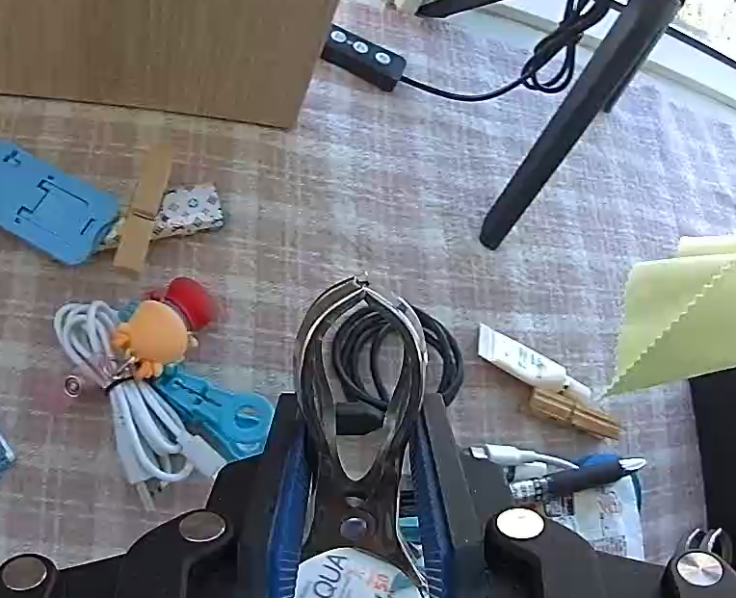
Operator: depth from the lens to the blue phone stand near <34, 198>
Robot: Approx. 22.4 cm
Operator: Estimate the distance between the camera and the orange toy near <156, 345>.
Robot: Approx. 21.7 cm
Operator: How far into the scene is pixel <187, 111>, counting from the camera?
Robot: Approx. 27.0 cm
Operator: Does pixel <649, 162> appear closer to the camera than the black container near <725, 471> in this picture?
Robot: No
